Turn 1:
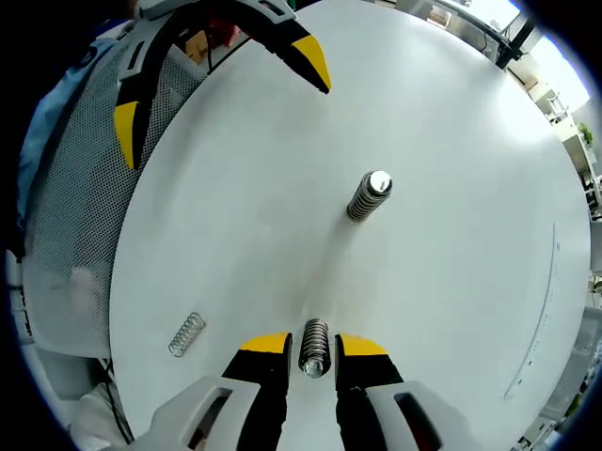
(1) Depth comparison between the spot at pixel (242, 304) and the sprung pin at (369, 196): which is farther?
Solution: the spot at pixel (242, 304)
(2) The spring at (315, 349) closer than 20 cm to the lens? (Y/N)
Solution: Y
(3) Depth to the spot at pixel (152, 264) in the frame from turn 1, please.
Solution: approx. 14.2 cm
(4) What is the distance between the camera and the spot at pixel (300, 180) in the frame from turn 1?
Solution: approx. 14.4 cm
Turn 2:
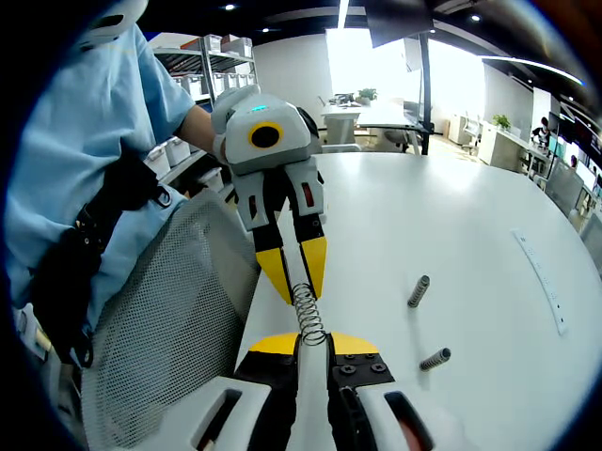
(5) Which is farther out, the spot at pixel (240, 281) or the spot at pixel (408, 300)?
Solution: the spot at pixel (240, 281)
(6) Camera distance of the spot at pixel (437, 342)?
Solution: approx. 19.2 cm
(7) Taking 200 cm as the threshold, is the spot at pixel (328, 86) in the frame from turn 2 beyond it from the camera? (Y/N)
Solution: Y
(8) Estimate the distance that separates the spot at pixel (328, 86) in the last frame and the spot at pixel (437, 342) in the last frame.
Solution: approx. 443.6 cm
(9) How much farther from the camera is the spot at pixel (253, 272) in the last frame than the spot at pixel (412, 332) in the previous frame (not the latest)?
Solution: 22.3 cm
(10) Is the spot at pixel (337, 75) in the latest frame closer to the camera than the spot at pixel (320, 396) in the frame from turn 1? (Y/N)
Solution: N
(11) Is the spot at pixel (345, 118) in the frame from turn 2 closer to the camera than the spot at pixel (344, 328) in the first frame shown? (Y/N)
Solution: N
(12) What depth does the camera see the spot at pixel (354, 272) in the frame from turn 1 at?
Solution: approx. 13.6 cm
